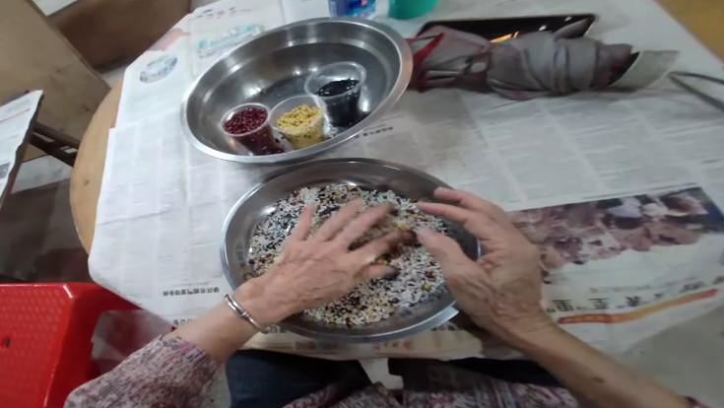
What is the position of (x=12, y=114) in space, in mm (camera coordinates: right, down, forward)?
(-1010, -390, 659)

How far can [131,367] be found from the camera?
0.195 meters

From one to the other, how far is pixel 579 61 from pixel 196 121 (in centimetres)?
39.1

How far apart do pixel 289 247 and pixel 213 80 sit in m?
0.321

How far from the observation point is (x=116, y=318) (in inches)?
32.59

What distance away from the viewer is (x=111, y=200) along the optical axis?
0.416 metres

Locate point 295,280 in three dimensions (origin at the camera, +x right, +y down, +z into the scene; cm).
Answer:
(-5.6, 9.4, 29.5)

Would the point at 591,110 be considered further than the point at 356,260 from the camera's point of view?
Yes

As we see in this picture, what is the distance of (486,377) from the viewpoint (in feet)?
1.220

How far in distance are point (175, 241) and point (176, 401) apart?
0.249 meters

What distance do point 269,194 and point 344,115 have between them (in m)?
0.162

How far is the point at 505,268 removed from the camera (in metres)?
0.294

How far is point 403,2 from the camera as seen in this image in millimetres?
511

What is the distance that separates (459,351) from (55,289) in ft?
2.075

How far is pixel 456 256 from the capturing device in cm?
29.7

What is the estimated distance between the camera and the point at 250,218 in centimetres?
35.8

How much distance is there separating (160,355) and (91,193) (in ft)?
1.376

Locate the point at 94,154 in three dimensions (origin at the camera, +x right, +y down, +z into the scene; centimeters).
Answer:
(-48.5, -13.9, 47.6)

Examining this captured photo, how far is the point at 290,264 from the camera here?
31.2 centimetres
